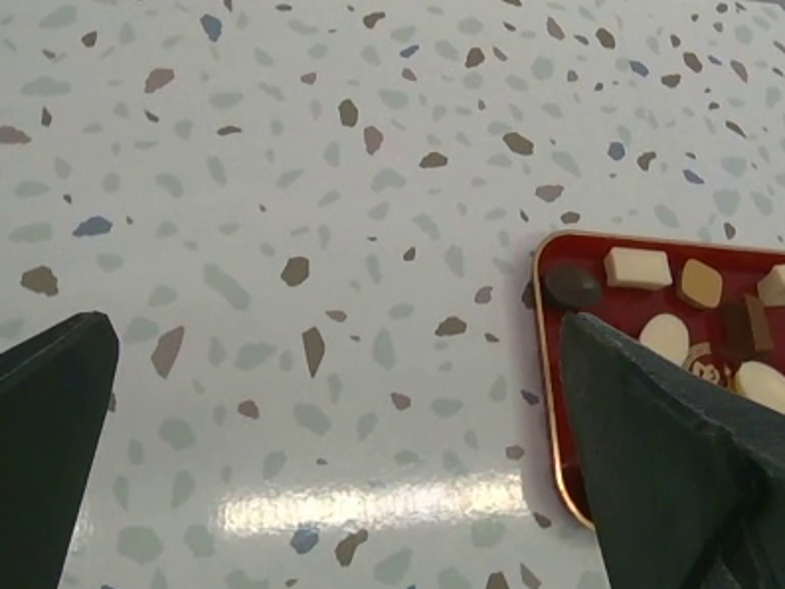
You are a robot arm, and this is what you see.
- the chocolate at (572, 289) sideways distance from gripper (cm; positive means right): 12.0
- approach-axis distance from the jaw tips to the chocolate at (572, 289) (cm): 17.2
